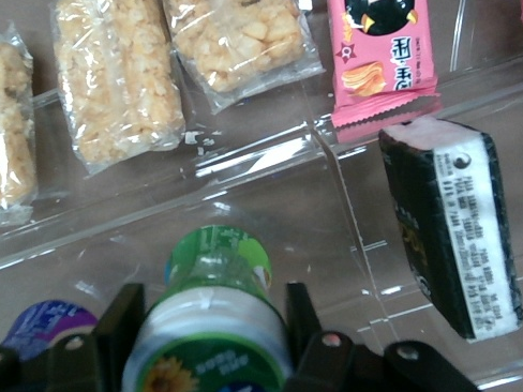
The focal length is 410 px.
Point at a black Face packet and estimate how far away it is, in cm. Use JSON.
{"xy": [439, 162], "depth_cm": 13.5}
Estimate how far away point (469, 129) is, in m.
0.14
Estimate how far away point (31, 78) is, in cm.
26.1
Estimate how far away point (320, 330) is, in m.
0.11
